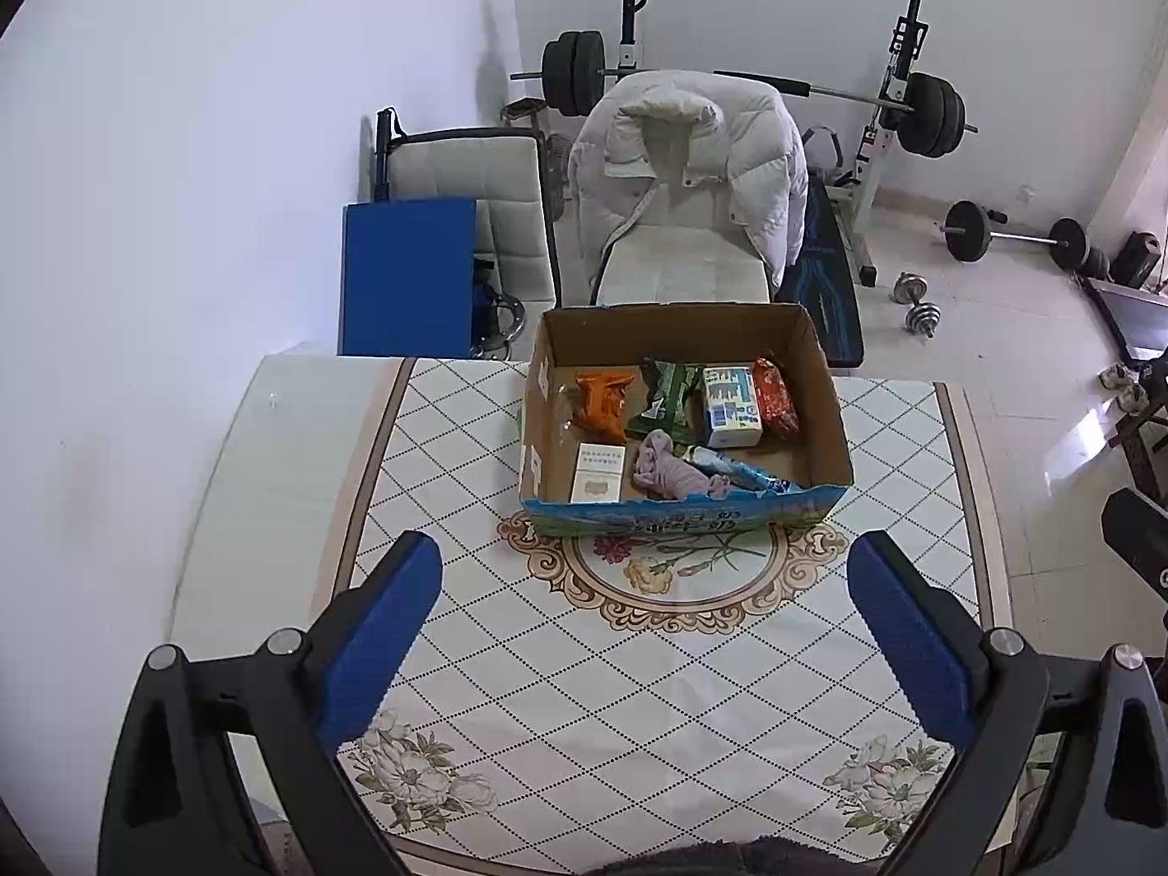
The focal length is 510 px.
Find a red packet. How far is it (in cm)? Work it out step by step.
Location: (776, 398)
Edges: (761, 358), (786, 440)
Size in the image = √((786 - 761)² + (440 - 358)²) = 86 px
Real size ≈ 10.8 cm
Depth = focal length · real size / size in the image = 510 · 10.8 / 86 = 64.0 cm
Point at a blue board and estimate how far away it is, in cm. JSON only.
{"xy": [408, 277], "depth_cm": 98.2}
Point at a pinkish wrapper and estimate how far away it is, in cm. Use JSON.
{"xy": [672, 474], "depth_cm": 57.1}
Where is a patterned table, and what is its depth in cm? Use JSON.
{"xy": [639, 692], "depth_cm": 47.1}
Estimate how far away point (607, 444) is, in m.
0.633
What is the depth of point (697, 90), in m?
1.079
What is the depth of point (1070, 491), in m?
1.330
